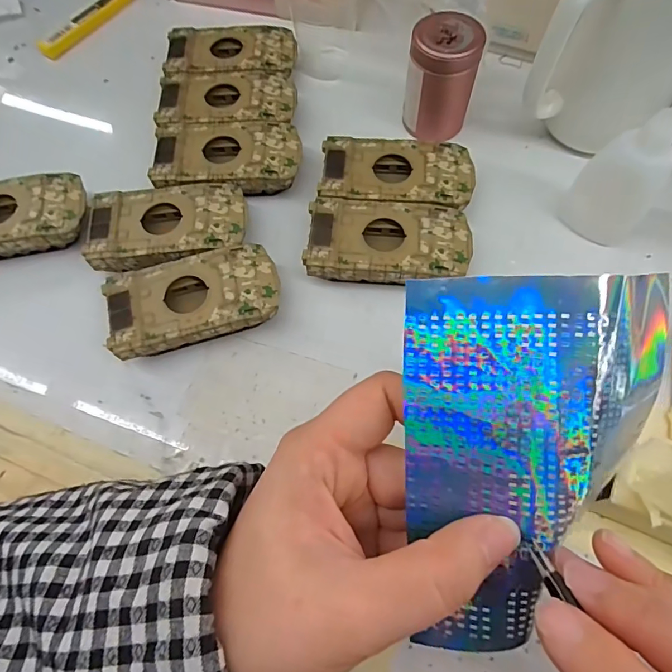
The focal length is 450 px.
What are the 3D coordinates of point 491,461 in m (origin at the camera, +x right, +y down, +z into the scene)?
(0.050, 0.040, 0.144)

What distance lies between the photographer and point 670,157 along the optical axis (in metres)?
0.233

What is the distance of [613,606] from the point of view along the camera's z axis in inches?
4.69

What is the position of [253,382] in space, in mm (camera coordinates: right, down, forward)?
(-47, 27, 257)

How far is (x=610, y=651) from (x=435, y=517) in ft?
0.180

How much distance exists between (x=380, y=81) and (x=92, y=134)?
23.8 centimetres

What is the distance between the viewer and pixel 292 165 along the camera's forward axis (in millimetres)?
294

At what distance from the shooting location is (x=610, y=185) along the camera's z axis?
250 millimetres

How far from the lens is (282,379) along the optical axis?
258 millimetres

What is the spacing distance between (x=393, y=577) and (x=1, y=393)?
0.251 meters

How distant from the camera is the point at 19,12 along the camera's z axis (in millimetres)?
398

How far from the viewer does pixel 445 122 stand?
315 millimetres

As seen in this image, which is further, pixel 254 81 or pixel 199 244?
pixel 254 81

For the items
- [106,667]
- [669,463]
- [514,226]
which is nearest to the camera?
[106,667]

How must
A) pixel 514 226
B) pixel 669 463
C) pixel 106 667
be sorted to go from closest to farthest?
pixel 106 667
pixel 669 463
pixel 514 226

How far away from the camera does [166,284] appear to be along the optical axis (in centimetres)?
26.0

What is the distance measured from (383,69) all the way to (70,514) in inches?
15.09

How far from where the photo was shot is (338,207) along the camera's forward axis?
27.5 cm

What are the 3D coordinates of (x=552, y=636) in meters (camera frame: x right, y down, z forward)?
(0.056, 0.078, 0.117)

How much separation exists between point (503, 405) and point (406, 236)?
148mm

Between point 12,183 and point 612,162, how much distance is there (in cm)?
36.5

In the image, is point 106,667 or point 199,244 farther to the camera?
point 199,244

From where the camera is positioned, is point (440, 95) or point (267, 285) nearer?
point (267, 285)
